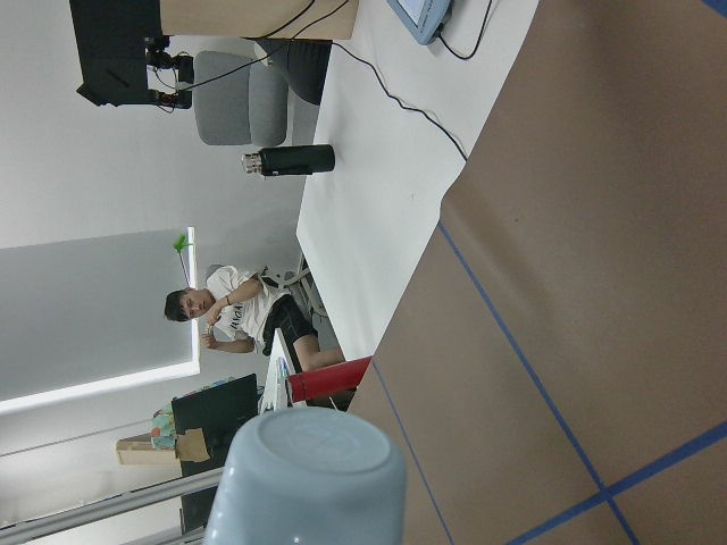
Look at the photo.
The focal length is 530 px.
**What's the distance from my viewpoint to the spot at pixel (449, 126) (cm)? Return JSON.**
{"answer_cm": 87.8}

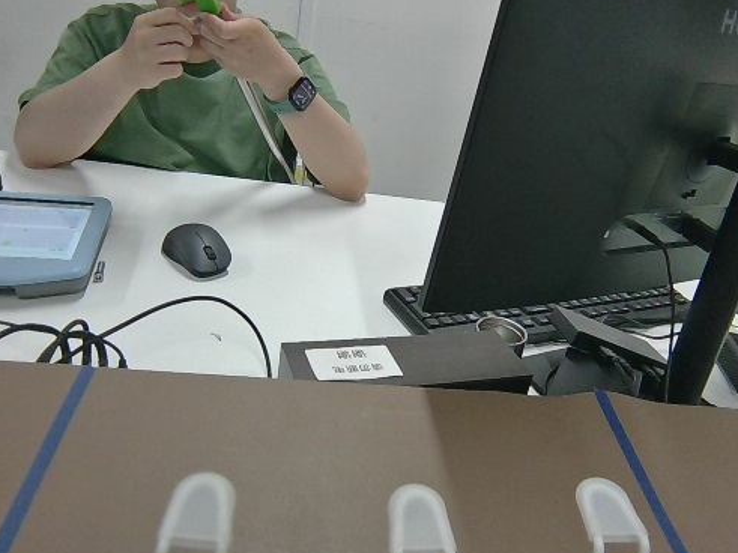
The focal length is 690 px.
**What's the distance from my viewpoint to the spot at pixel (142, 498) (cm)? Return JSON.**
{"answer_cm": 41.4}

